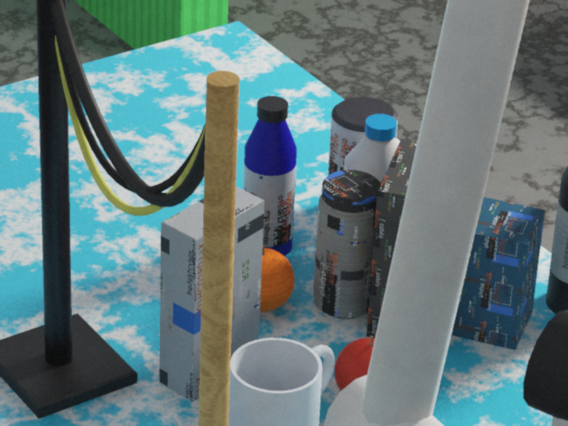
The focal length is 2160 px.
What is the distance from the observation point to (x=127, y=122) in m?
2.345

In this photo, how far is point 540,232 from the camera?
6.598 feet

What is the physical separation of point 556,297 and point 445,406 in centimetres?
19.0

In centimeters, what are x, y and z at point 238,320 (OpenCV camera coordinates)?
(-4.1, 9.7, 193.9)

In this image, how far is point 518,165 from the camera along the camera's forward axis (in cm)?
368.6

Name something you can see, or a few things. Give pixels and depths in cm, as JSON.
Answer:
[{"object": "bottle", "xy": [272, 171], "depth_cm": 207.5}, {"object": "mug", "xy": [278, 374], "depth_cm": 190.4}]

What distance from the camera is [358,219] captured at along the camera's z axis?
78.07 inches

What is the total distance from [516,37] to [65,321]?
569 mm

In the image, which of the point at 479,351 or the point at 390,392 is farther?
the point at 479,351

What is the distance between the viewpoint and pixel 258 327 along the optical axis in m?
1.969

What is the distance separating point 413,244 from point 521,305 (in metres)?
0.403

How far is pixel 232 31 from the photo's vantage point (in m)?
2.530

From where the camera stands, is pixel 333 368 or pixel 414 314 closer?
pixel 414 314

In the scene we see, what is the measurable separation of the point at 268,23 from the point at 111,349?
2.176m

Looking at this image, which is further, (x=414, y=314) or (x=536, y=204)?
(x=536, y=204)

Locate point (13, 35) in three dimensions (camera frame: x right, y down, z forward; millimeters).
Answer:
(-502, -331, 4009)

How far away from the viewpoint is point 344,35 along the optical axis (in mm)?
4060

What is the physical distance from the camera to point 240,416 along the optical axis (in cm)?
184.9
